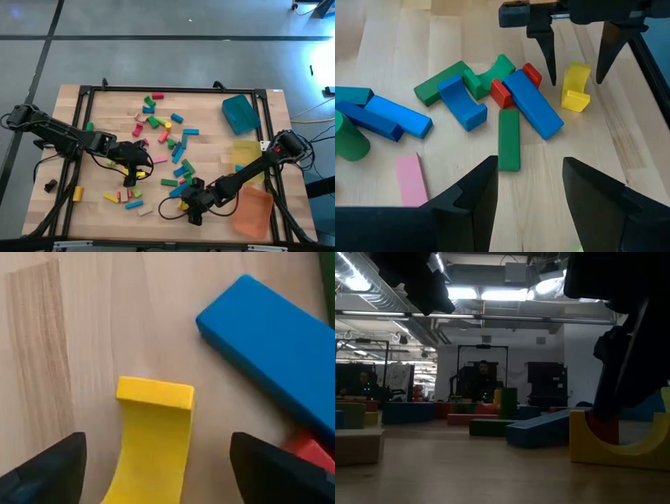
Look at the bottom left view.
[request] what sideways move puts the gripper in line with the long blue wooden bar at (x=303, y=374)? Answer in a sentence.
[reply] I'd say 5.1 centimeters to the right.
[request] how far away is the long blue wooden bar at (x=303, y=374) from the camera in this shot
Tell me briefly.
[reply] Somewhere near 10.6 centimeters.
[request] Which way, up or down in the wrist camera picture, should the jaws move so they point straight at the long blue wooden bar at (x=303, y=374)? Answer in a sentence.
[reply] Go up.
